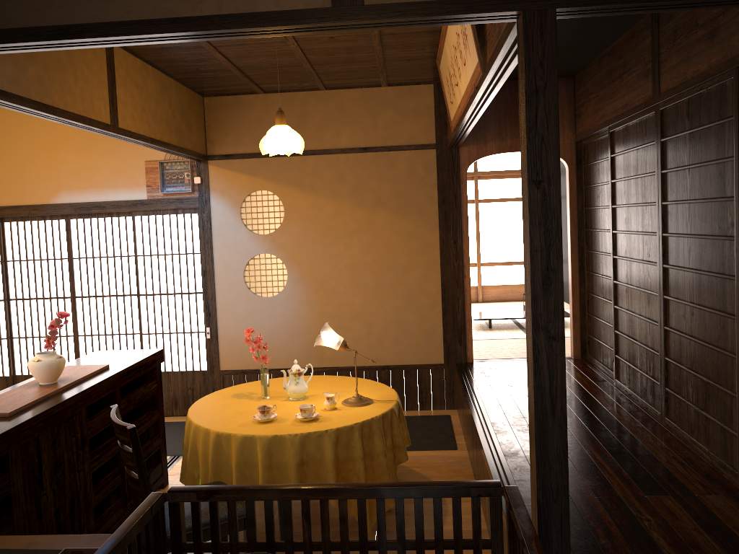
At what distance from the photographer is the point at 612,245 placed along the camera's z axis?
193 inches

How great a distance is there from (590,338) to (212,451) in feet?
12.2

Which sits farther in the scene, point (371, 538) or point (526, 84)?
point (371, 538)

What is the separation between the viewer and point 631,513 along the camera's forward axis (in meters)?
2.87

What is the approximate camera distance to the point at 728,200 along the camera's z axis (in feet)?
10.2

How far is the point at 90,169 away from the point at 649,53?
16.1 ft

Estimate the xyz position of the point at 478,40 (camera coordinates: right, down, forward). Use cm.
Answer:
(50, -101, 296)

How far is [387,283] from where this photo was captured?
19.7ft

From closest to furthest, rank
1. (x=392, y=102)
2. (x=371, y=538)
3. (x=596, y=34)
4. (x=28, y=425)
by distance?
(x=28, y=425) → (x=371, y=538) → (x=596, y=34) → (x=392, y=102)

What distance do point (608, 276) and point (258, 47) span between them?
325 centimetres

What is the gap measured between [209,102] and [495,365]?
3601mm

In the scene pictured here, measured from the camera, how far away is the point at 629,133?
4.48 metres

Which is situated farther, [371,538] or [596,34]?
[596,34]

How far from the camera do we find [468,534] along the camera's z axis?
3.64 metres

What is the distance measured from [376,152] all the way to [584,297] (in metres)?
2.34

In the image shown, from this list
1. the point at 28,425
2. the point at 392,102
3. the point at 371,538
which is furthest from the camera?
the point at 392,102

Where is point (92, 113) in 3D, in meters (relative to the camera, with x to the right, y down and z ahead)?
(-1.67, -0.87, 3.85)

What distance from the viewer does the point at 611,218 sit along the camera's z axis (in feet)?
16.0

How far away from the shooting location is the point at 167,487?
14.8ft

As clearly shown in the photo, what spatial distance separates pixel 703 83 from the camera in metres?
3.31

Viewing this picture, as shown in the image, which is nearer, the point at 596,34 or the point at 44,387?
the point at 44,387

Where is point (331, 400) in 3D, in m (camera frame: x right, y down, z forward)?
(-0.23, 0.85, 3.80)

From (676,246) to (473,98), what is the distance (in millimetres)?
1499
